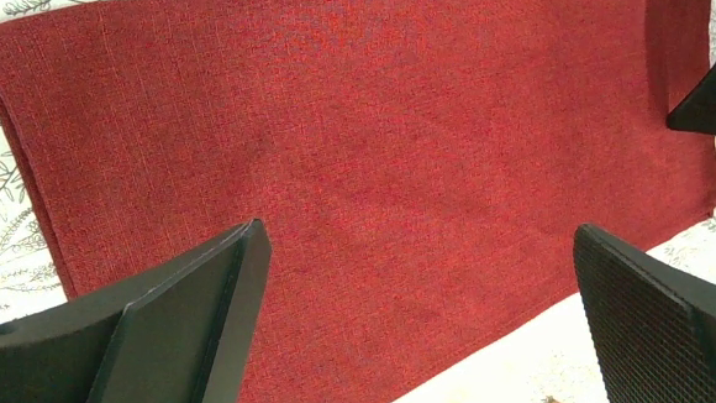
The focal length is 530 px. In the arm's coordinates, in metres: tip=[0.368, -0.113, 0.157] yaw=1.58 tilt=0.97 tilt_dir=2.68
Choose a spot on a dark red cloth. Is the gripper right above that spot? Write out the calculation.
Dark red cloth: pixel (412, 113)
Spot straight below the gripper: (264, 187)
Gap right in the picture ≈ 0.086 m
Gap up in the picture ≈ 0.040 m
Picture right, in the arm's axes = (cos(yaw), sin(yaw)) = (cos(1.58), sin(1.58)) = (-0.009, 1.000)
Picture up, in the arm's axes = (-sin(yaw), cos(yaw)) = (-1.000, -0.009)
Move = gap right · picture right + gap up · picture up = 0.086 · (-0.009, 1.000) + 0.040 · (-1.000, -0.009) = (-0.041, 0.086) m
New position = tip + move = (0.368, -0.113) + (-0.041, 0.086) = (0.327, -0.027) m
Distance to move = √((-0.041)² + 0.086²) = 0.095 m
Lined up (within 0.02 m)? 0.095 ≥ 0.02, so no
